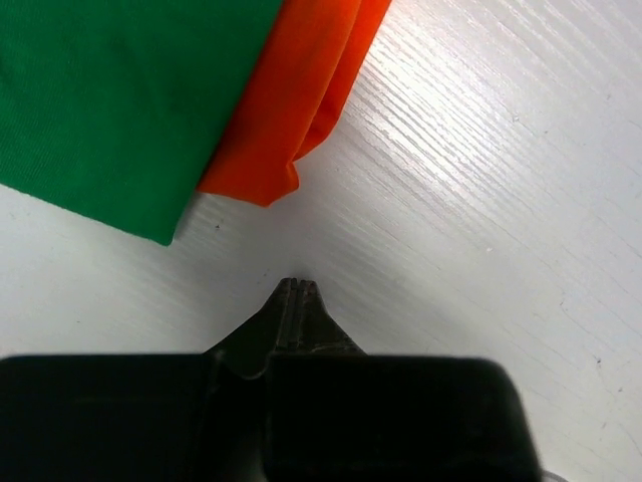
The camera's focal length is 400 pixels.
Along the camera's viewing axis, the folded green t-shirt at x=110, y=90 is 10.7 centimeters out.
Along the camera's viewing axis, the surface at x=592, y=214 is 13.8 centimeters out.
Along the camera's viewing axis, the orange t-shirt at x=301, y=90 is 10.5 centimeters out.
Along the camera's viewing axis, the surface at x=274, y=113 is 10.8 centimeters out.
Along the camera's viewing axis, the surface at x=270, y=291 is 15.0 centimeters out.
